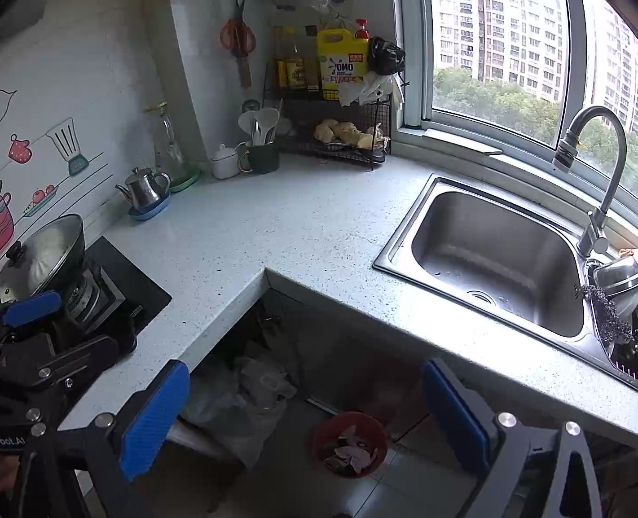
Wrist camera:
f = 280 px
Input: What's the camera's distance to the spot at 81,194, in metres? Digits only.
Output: 0.531
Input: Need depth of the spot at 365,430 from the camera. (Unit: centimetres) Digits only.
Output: 73.0
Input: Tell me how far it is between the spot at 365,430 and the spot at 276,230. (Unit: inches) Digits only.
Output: 26.5
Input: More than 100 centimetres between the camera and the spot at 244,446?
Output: no
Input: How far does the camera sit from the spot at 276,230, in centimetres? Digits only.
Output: 50.6
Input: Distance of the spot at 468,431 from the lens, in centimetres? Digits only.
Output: 6.4
